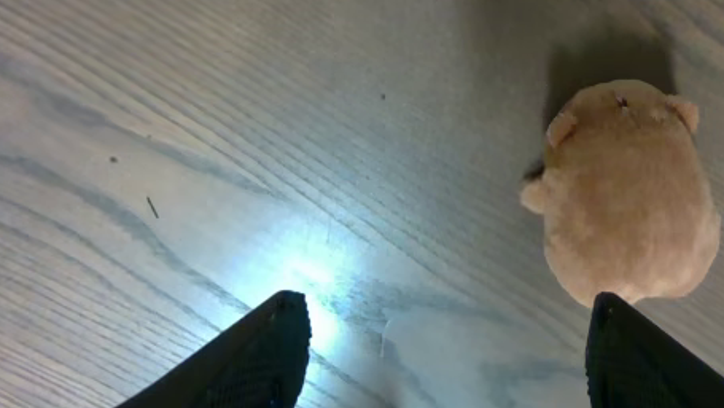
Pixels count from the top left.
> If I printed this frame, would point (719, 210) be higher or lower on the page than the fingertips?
Higher.
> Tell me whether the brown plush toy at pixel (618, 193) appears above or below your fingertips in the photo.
Above.
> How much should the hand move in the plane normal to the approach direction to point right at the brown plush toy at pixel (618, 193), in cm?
Right 7.6 cm, down 4.6 cm.
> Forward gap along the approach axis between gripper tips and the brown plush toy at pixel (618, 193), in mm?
116 mm.
